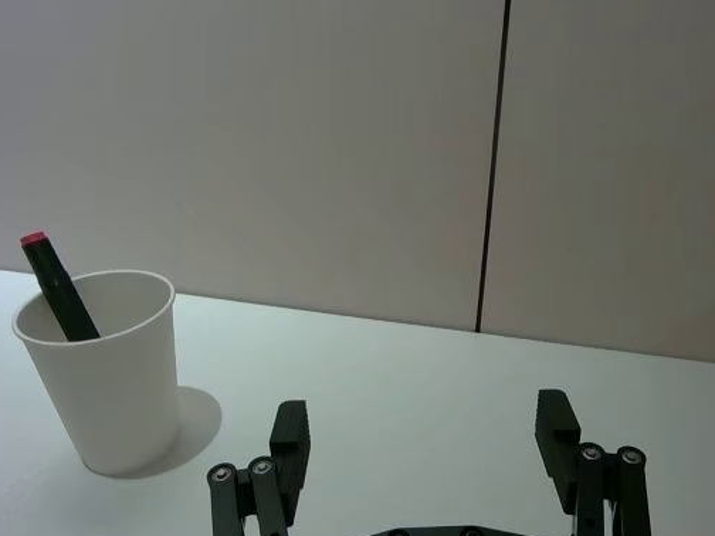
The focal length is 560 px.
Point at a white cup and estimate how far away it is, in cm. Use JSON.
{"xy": [111, 383], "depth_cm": 32.4}
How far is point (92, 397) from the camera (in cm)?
32.5
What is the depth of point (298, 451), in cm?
14.6
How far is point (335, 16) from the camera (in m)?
0.432
